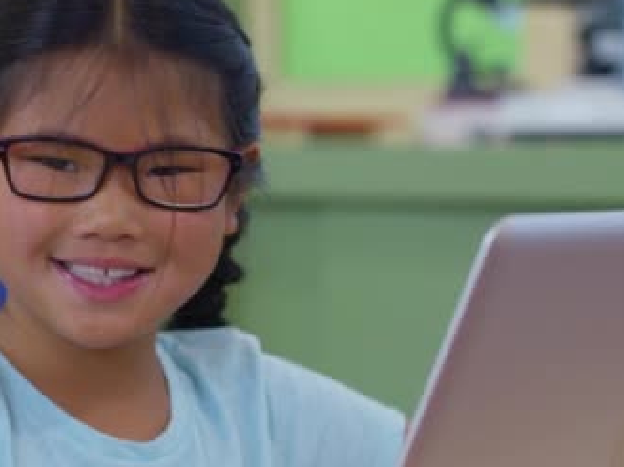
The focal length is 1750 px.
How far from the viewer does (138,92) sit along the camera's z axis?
0.91m

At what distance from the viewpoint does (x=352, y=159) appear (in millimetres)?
1766

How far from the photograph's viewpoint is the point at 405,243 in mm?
1736

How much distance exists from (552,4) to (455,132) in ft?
1.89

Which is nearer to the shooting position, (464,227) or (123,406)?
(123,406)

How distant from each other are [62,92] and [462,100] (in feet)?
4.48

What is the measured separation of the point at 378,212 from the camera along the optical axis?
177cm

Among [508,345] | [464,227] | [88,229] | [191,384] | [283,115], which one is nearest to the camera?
[508,345]

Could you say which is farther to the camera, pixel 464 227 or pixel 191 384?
pixel 464 227

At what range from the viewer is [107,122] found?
2.94ft

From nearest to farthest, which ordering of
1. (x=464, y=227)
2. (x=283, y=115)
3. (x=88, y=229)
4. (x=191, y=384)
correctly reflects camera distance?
(x=88, y=229) → (x=191, y=384) → (x=464, y=227) → (x=283, y=115)

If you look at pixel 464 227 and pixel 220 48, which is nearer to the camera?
pixel 220 48

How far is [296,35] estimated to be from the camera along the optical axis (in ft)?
9.75

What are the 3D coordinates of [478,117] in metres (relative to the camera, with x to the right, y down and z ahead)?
(0.20, -0.14, 2.09)

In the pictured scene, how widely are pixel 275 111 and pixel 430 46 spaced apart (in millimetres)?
367

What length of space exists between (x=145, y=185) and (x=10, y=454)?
0.57ft

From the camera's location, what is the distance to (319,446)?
1106 mm

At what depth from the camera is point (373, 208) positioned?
1.77 meters

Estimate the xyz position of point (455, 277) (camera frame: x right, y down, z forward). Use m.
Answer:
(0.14, 0.04, 1.69)

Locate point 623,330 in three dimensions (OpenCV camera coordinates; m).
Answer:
(0.12, 0.04, 0.68)

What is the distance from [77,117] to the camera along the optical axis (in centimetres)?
90

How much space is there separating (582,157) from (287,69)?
146 cm

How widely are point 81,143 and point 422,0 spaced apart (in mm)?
2029
